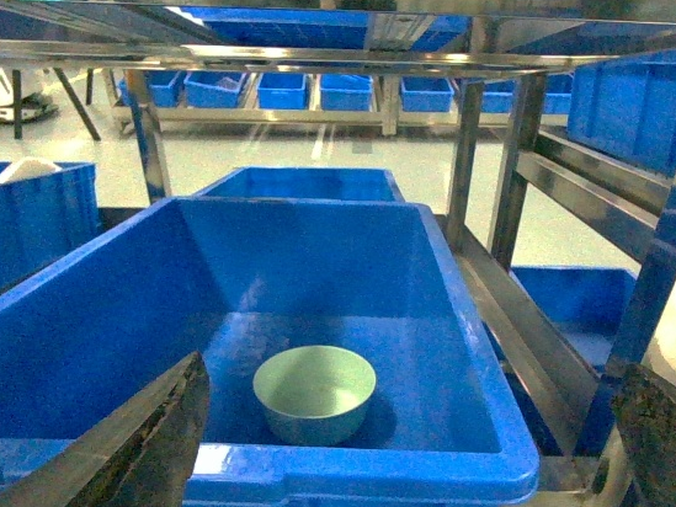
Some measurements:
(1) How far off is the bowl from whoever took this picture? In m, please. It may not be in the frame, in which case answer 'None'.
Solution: 0.535 metres.
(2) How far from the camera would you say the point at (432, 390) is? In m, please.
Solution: 0.456 metres.
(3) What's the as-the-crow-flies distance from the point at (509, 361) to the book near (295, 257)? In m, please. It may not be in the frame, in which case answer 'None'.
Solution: None
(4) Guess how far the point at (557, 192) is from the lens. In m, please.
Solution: 0.800 metres.
